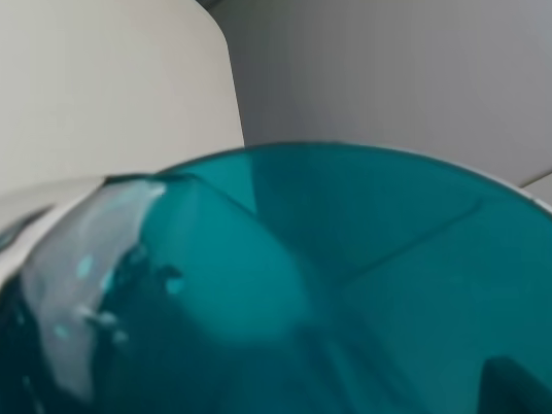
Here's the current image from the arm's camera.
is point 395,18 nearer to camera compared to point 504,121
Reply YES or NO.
NO
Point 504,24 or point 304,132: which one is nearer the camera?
point 504,24
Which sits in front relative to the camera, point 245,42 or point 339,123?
point 339,123
